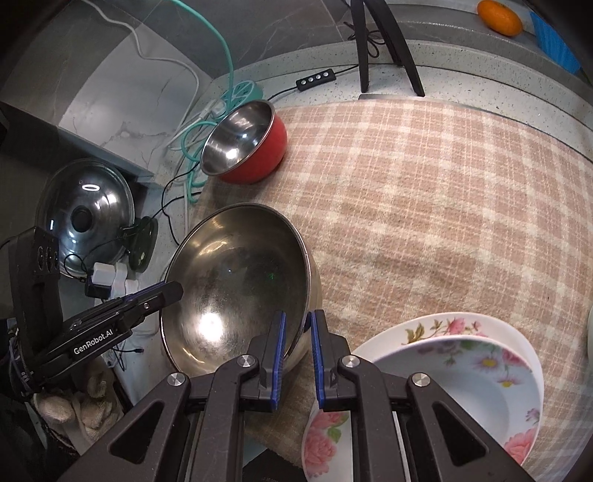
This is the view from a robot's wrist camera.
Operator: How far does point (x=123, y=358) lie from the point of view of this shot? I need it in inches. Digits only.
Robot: 16.6
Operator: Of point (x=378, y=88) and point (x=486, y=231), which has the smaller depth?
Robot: point (x=486, y=231)
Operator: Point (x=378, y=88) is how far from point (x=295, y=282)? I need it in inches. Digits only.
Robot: 12.2
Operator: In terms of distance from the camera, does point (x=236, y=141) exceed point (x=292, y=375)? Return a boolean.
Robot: true
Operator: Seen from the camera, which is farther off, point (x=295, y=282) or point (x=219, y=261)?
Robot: point (x=219, y=261)
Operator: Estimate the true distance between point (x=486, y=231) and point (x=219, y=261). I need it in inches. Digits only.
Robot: 9.2
